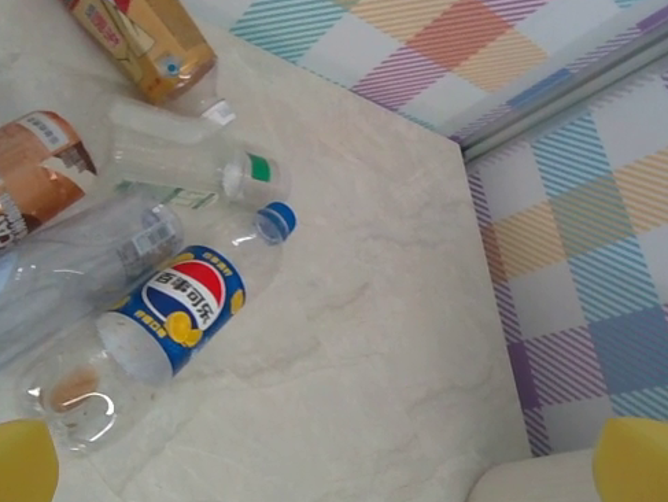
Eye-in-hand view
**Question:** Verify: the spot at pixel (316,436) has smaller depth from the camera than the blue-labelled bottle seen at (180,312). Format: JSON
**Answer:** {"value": false}

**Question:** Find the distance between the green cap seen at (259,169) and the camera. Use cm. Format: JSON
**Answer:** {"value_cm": 42.1}

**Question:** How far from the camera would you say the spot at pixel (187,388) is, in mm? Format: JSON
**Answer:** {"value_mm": 368}

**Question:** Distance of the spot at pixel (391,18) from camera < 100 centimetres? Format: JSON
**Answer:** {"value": true}

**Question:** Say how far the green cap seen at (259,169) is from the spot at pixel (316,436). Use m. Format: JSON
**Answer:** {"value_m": 0.216}

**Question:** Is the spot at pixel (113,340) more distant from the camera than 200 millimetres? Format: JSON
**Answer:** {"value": true}

